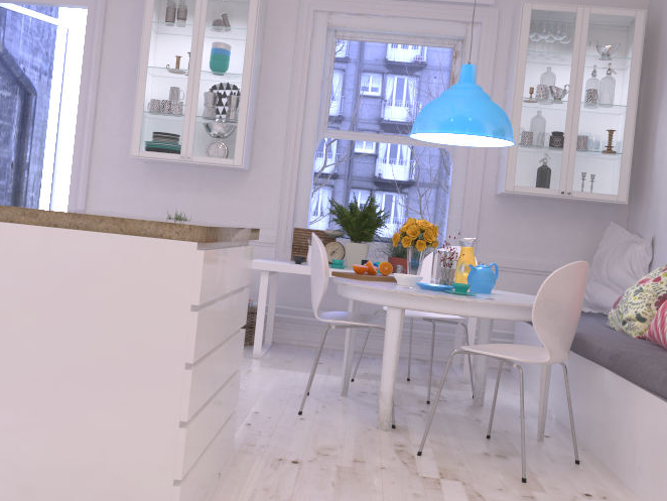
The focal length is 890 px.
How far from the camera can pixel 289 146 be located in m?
6.61

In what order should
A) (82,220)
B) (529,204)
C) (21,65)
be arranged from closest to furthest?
(82,220) < (529,204) < (21,65)

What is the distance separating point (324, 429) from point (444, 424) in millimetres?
693

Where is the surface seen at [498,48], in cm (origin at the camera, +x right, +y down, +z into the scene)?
(119, -146, 654)

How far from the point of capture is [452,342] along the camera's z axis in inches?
259

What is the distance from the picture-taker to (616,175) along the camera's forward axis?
6.14 m

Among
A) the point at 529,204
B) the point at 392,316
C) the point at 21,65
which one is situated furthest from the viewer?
the point at 21,65

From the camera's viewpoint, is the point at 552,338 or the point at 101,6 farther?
the point at 101,6

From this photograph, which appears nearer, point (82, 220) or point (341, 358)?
point (82, 220)

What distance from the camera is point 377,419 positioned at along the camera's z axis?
4.25 metres

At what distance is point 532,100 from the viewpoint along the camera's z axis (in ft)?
20.2

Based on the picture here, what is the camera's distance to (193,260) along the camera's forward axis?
2.36 metres

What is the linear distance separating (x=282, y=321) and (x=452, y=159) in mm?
1735

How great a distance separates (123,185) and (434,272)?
2.97 m

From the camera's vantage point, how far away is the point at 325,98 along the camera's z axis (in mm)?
6730

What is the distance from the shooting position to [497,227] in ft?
21.6

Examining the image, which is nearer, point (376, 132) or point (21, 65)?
point (376, 132)

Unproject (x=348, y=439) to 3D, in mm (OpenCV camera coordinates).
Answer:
(59, 789, 3789)

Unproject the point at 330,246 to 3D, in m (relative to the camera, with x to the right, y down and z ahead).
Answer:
(-0.02, -0.03, 6.17)

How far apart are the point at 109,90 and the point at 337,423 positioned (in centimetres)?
370

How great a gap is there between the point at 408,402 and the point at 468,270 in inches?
30.1

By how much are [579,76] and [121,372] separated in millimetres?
4622

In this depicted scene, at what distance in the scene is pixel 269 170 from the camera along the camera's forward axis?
6624 millimetres
